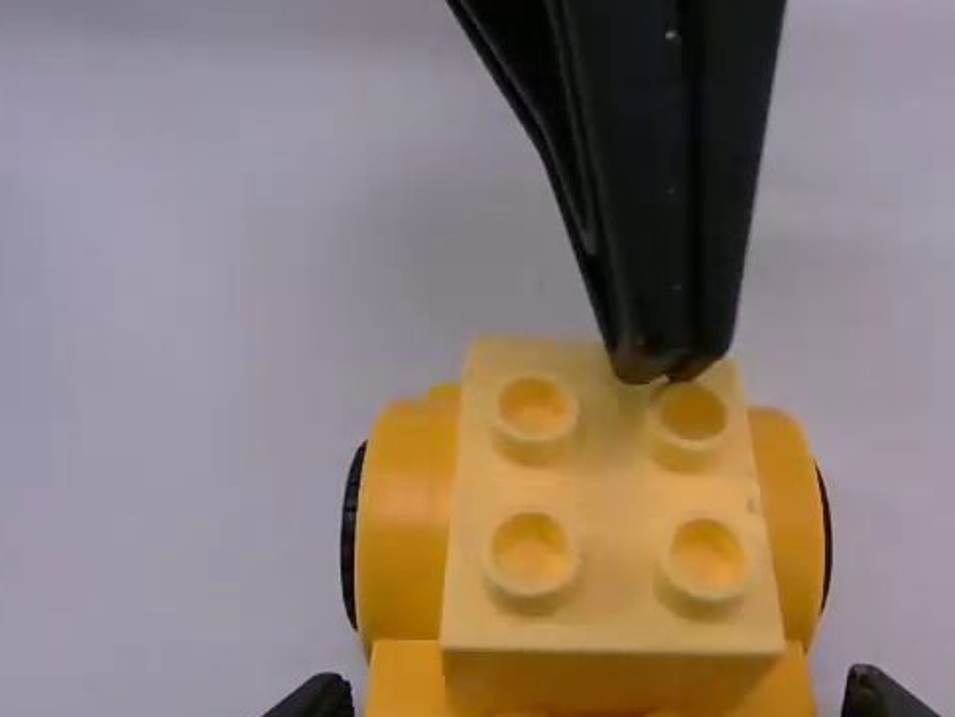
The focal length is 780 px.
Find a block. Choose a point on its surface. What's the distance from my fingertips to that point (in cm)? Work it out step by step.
Where the fingertips would meet: pixel (594, 715), depth: about 9.5 cm
Block: pixel (611, 580), depth: about 7.3 cm
Forward = object depth - fingertip depth = 7.3 - 9.5 = -2.2 cm
Right of the fingertips: about 0.1 cm
Down from the fingertips: about -2.1 cm
Total distance = sqrt(forward^2 + right^2 + down^2) = sqrt((-2.2)^2 + 0.1^2 + (-2.1)^2) = 3.0 cm
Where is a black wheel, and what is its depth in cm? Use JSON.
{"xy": [357, 463], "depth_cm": 9.6}
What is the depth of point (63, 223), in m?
0.168
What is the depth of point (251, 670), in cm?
10.8
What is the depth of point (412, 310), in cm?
15.6
